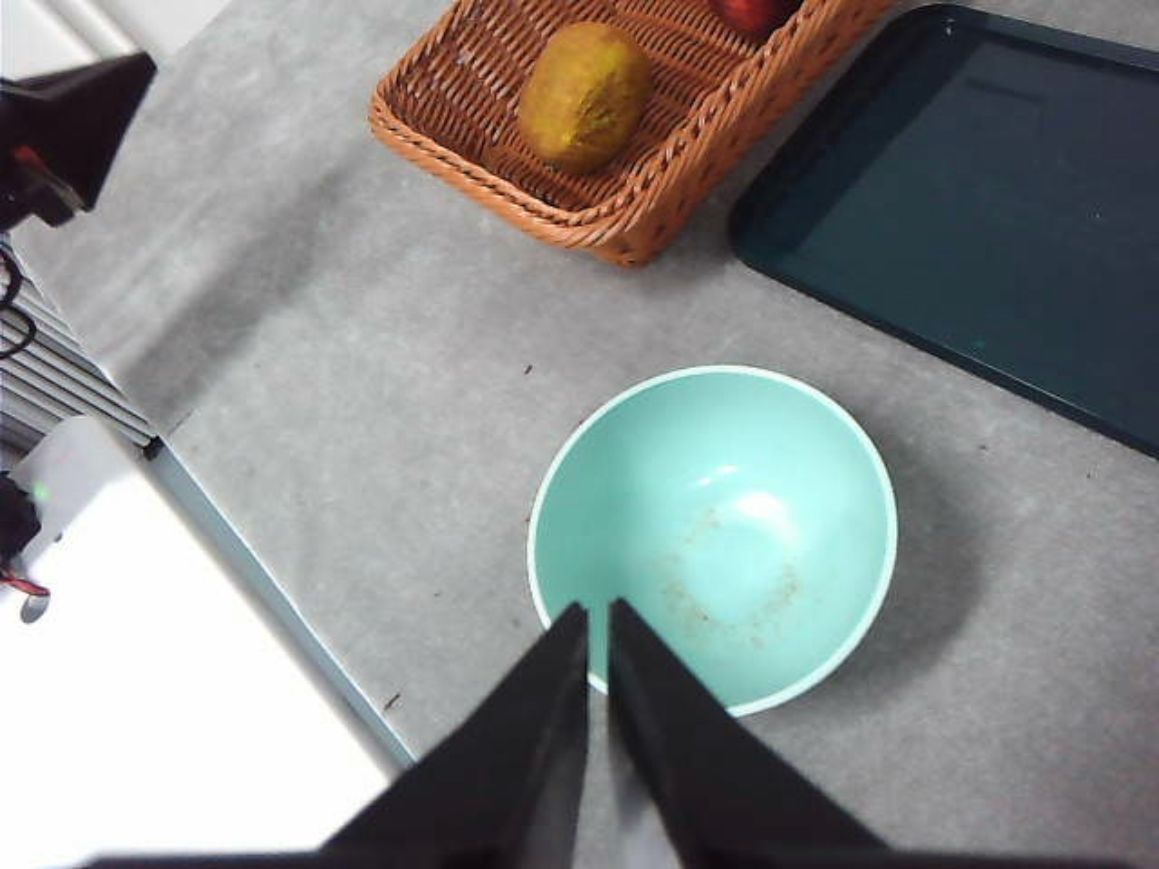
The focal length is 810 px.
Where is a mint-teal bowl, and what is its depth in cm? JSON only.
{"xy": [721, 498], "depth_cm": 31.4}
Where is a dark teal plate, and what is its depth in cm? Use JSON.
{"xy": [964, 198], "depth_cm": 34.2}
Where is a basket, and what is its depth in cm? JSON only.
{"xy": [444, 104], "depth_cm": 43.8}
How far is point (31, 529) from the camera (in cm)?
44.2
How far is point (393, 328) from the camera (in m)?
0.429
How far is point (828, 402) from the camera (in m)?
0.253
